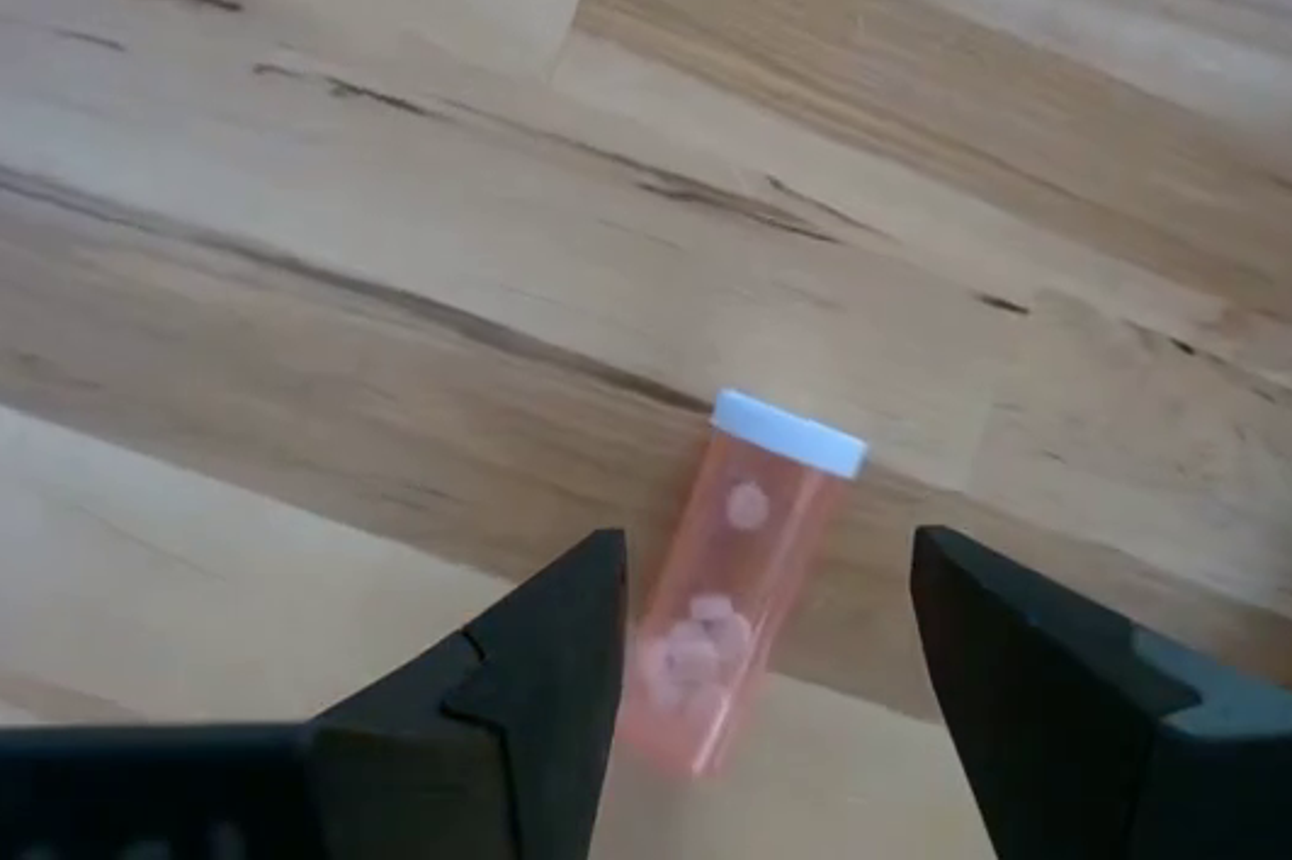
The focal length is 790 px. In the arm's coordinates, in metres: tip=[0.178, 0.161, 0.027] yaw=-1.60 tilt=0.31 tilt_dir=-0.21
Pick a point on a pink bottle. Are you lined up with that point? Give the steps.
Pink bottle: at (732, 591)
Where the gripper would land: (752, 509)
Error right in the image ≈ -0.004 m
Error up in the image ≈ -0.016 m
Image right, in the arm's axes = (cos(yaw), sin(yaw)) = (cos(-1.60), sin(-1.60)) = (-0.029, -1.000)
Image up, in the arm's axes = (-sin(yaw), cos(yaw)) = (1.000, -0.029)
Move = error right * image right + error up * image up = -0.004 * (-0.029, -1.000) + (-0.016) * (1.000, -0.029) = (-0.016, 0.004) m
New position = tip + move = (0.178, 0.161) + (-0.016, 0.004) = (0.162, 0.165) m
Length of the move = sqrt((-0.016)^2 + 0.004^2) = 0.016 m
Lined up (within 0.02 m)? 0.016 < 0.02, so yes
